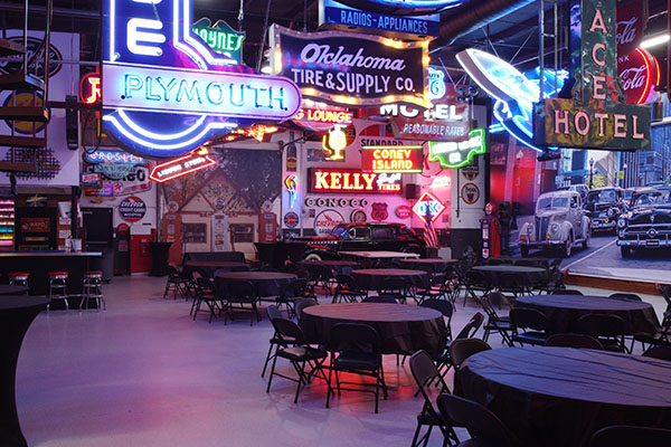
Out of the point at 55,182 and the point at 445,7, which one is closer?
the point at 445,7

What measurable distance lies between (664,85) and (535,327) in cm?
594

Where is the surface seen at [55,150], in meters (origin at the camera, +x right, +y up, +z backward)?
(-5.39, 1.41, -11.22)

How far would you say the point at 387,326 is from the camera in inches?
201

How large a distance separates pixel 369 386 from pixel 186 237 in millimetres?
13355

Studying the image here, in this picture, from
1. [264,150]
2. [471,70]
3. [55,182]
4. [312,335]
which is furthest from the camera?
[264,150]

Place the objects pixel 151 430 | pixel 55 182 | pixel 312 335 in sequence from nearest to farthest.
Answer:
pixel 151 430, pixel 312 335, pixel 55 182

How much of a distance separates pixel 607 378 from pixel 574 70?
156 inches

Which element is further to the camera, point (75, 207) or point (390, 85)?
point (75, 207)

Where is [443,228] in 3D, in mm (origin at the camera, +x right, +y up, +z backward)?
(3419, -159, -18484)

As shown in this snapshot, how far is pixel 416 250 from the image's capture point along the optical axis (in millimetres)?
16141

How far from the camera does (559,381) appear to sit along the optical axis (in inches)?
124

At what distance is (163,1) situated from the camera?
17.2ft

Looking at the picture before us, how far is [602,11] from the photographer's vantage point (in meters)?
6.29

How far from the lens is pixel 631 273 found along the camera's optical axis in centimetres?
1293

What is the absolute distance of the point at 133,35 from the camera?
5094 mm

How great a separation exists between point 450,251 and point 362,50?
1172cm

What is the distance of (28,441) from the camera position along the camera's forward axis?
4176 mm

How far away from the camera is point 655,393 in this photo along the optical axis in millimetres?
2975

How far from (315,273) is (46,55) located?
7.67 m

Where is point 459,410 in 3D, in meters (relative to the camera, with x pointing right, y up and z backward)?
(0.60, -0.91, -2.83)

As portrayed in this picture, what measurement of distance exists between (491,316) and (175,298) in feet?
23.7
